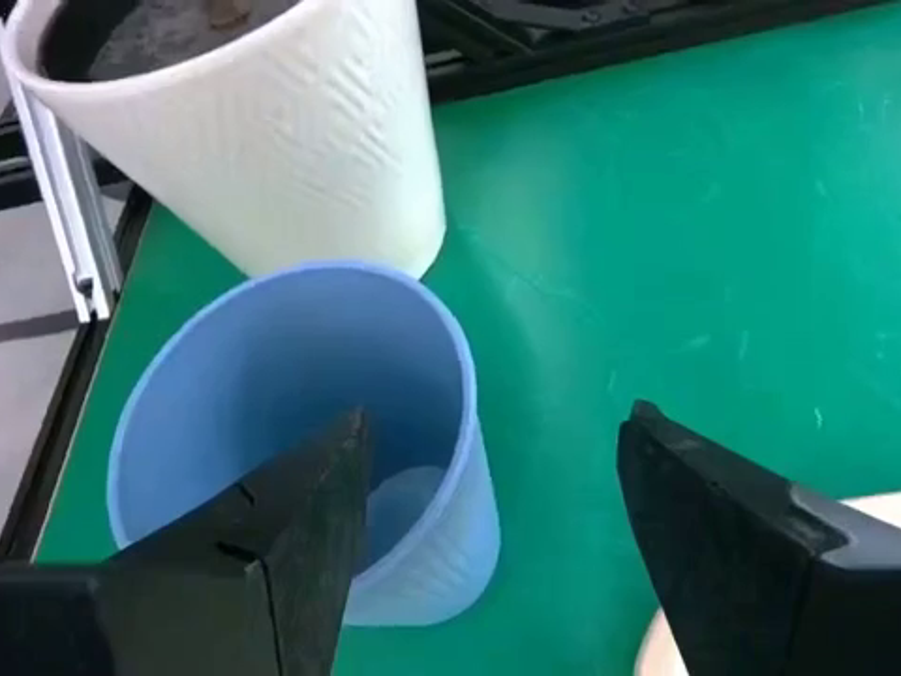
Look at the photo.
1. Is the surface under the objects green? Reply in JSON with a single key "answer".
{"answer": "yes"}
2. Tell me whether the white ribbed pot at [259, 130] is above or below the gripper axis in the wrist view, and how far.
Up 5.0cm
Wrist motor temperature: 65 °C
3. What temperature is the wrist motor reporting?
65 °C
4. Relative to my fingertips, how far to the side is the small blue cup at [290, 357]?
Left 5.3cm
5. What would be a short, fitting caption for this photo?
Robot gripper near blue and white cups
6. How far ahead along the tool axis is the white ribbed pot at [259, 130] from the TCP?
~9.1cm
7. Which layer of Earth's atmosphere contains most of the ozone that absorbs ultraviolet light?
The stratosphere
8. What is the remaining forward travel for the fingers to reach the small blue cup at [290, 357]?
~5.4cm
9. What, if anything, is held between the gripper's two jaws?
The jaws are open and nothing is gripped between them.
